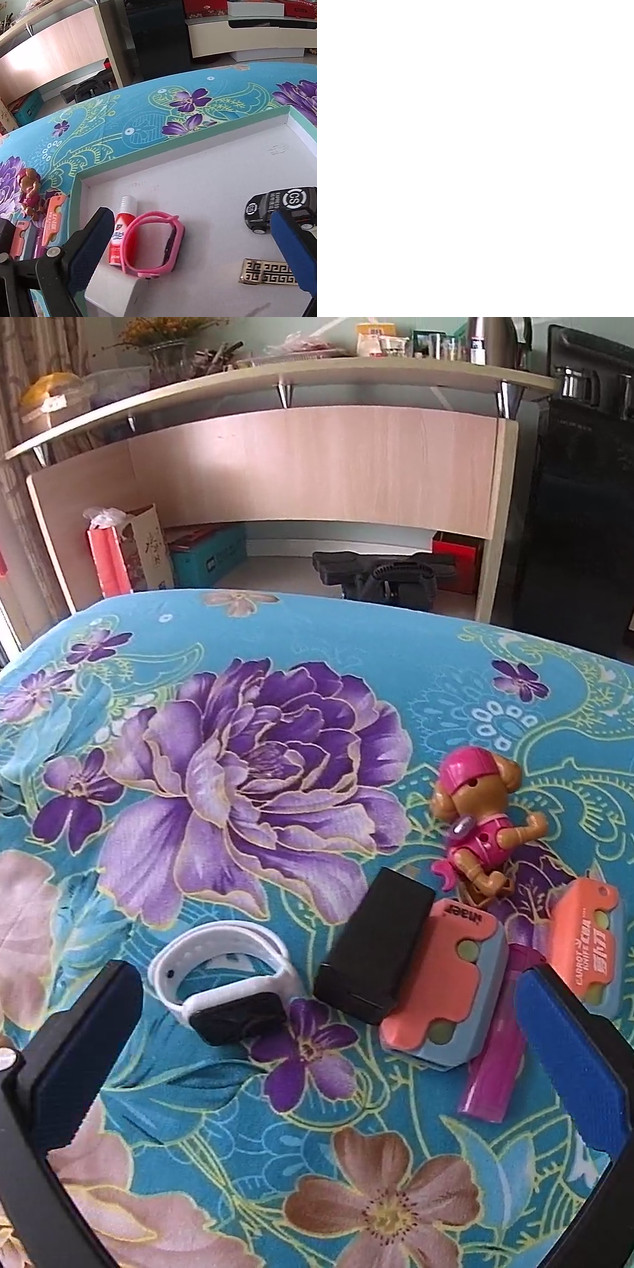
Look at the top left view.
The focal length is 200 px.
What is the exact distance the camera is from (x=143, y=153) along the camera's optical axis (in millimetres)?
232

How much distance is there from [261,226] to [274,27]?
4.668 feet

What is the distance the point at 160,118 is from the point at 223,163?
0.126 metres

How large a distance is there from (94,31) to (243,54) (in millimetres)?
1046

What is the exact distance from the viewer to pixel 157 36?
3.405ft

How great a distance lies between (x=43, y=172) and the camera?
29.7cm

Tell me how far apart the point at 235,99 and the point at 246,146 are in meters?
0.100

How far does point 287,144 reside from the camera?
0.211 metres

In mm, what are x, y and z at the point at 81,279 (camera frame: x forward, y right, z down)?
(72, -35, 52)

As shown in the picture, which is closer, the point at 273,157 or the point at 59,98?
the point at 273,157

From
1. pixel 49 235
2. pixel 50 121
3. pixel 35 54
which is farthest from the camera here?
pixel 35 54

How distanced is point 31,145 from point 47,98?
1539 mm

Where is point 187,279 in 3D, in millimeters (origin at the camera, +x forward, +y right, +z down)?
(151, 22, 105)

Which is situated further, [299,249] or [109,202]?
[109,202]

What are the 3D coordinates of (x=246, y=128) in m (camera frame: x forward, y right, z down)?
(0.230, 0.108, -0.037)

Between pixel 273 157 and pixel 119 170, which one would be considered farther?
pixel 119 170

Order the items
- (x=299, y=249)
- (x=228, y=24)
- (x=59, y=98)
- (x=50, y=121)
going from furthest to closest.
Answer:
(x=59, y=98)
(x=228, y=24)
(x=50, y=121)
(x=299, y=249)

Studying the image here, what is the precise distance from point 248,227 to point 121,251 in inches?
4.51

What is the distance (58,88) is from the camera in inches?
60.70

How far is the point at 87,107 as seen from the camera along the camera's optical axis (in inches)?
14.81

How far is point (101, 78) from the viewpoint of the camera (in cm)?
118.8

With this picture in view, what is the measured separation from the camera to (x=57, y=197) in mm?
236

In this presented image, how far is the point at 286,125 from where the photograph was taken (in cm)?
23.1
